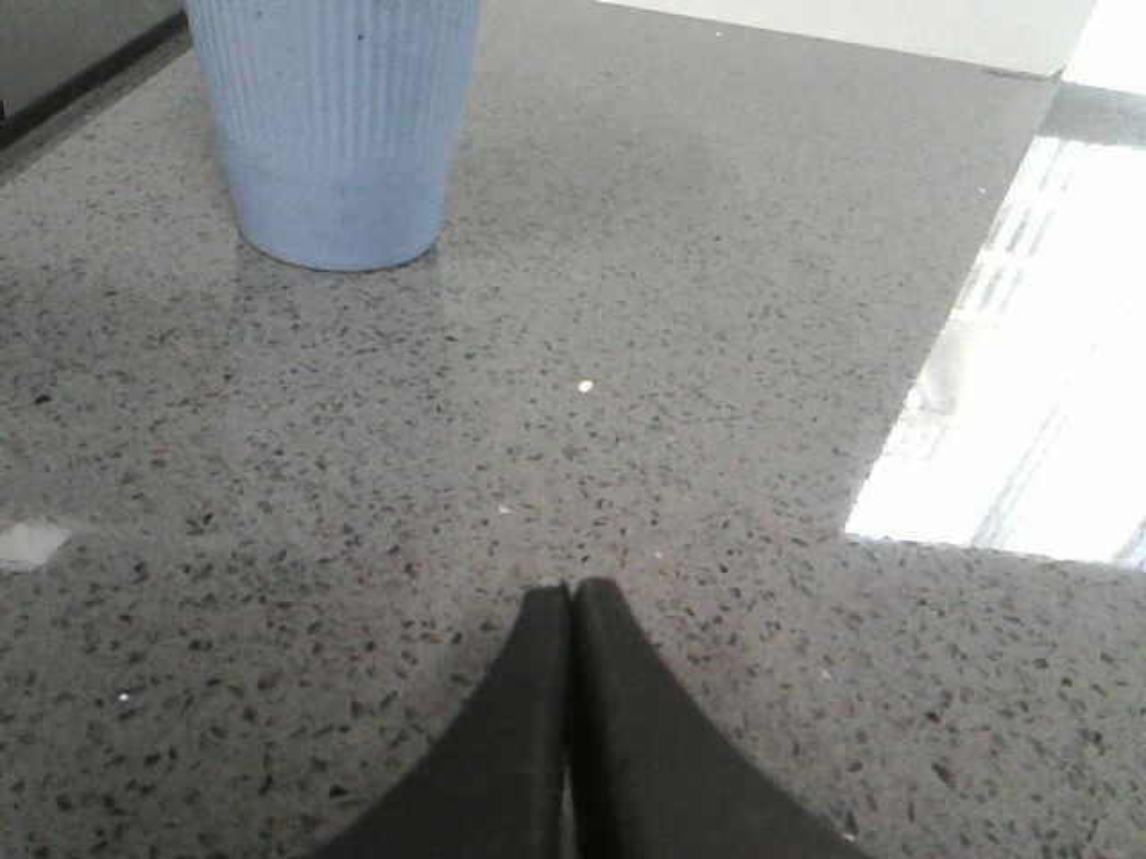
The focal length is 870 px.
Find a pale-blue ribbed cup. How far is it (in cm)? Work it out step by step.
Location: (333, 115)
Edges: (219, 136), (459, 136)
Span in pixels = 459 − 219 = 240 px
Actual span ≈ 5.9 cm
Distance = focal length × actual span ÷ span in pixels = 870 × 5.9 ÷ 240 = 21.4 cm
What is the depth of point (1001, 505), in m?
0.20
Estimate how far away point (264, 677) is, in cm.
13.7
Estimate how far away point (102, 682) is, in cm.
13.2
